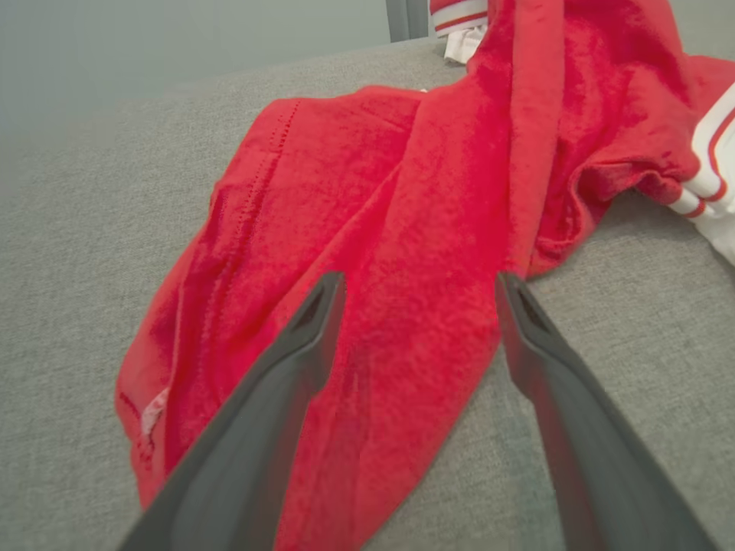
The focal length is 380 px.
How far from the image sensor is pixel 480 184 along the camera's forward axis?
142 millimetres

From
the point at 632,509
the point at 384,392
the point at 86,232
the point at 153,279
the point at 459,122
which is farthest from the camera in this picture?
the point at 86,232

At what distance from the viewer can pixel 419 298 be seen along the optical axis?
131 millimetres

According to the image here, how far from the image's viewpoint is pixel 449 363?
0.12 m

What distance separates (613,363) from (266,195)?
0.14 m

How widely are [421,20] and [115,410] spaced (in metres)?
0.67

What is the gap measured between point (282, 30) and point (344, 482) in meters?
0.65

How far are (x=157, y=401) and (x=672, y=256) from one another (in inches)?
7.73

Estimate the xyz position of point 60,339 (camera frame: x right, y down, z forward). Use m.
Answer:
(-0.129, 0.027, 0.168)

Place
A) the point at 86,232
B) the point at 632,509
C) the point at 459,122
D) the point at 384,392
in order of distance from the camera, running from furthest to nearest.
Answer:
the point at 86,232
the point at 459,122
the point at 384,392
the point at 632,509

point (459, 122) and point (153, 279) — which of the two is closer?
point (459, 122)

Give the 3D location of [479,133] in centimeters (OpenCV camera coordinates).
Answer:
(4.7, -5.9, 15.0)

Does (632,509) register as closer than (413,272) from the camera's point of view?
Yes

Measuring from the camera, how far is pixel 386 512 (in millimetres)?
112

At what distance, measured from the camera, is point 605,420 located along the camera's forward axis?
0.06m

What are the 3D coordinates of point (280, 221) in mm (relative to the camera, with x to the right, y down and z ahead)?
(-33, -21, 148)

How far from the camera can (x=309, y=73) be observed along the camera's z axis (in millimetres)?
299

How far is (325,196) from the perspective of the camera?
15.5 centimetres

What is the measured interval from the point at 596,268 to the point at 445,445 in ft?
0.30

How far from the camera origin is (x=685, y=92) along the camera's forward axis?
14.8 centimetres

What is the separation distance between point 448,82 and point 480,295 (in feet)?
0.60

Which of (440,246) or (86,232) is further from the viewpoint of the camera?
(86,232)

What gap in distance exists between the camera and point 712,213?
133mm
